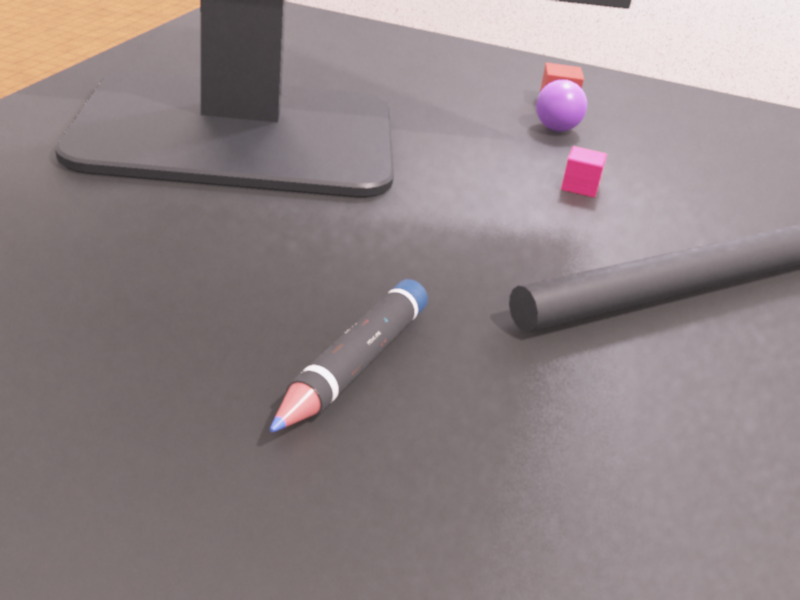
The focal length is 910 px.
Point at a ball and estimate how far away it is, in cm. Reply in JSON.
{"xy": [561, 105], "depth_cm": 70.3}
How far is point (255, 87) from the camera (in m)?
0.639
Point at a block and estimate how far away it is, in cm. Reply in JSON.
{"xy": [583, 171], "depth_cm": 62.4}
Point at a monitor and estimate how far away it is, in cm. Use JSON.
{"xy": [238, 117], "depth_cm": 65.1}
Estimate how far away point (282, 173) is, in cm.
58.5
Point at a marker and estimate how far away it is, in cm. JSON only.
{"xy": [350, 354], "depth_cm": 41.7}
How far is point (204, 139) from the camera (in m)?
0.615
